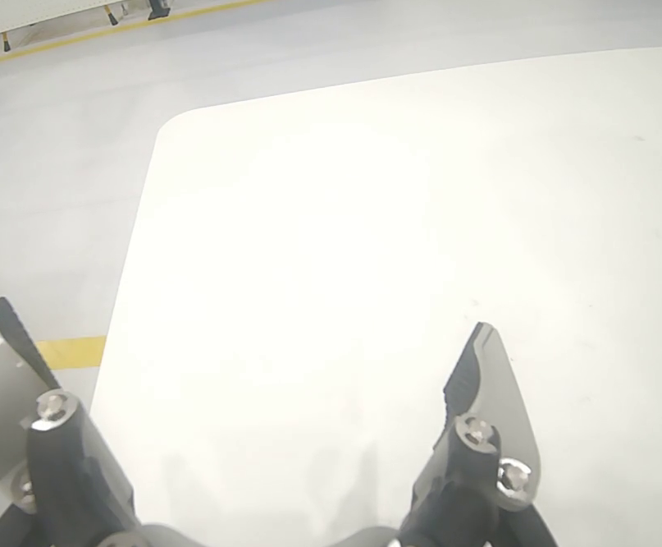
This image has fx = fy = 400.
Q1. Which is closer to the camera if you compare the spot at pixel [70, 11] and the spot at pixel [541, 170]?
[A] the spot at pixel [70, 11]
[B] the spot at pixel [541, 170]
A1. B

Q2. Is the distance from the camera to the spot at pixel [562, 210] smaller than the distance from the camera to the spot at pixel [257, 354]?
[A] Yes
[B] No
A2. B

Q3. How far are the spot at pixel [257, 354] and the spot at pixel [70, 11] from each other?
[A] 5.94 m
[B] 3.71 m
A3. B

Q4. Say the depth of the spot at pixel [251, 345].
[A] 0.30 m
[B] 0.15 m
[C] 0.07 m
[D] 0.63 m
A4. A

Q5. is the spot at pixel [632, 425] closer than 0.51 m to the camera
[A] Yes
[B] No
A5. A

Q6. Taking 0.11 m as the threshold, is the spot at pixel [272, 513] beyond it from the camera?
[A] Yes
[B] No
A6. A

